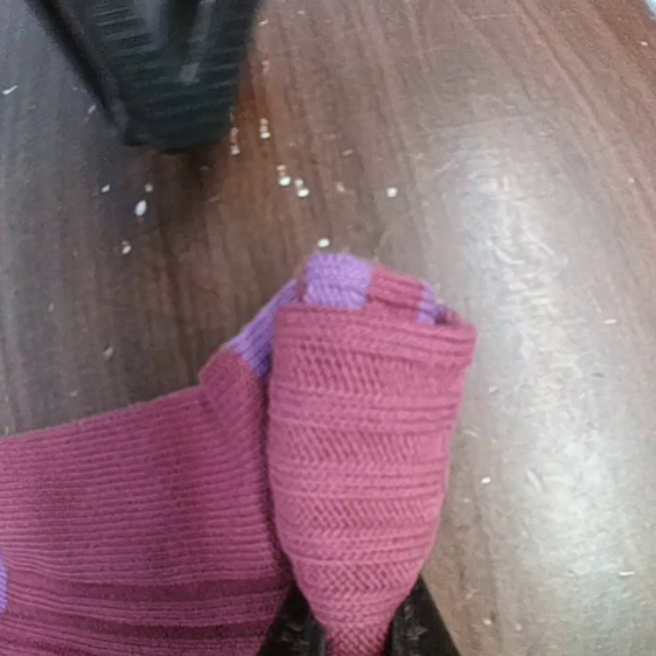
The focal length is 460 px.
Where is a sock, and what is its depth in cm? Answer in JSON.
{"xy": [366, 368], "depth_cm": 6.8}
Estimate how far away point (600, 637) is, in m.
0.091
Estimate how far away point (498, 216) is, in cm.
10.8
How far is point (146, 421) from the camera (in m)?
0.099
